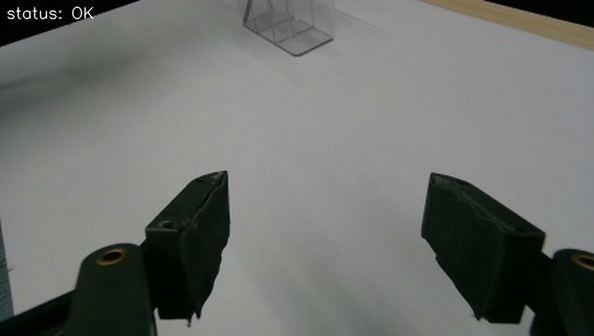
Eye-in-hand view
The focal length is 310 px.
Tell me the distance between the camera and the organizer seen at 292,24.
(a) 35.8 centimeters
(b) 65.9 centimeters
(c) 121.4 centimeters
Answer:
a
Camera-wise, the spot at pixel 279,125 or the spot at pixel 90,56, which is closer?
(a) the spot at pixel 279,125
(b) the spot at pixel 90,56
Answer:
a
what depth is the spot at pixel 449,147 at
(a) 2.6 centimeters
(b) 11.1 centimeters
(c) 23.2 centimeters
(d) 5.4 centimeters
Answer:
c
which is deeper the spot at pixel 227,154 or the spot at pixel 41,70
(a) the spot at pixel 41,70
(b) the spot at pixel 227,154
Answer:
a
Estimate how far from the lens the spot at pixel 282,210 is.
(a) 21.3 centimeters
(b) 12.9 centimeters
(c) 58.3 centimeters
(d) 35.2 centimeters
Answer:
a
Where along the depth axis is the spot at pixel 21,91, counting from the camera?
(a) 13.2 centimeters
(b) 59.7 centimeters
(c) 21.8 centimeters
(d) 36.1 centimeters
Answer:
d
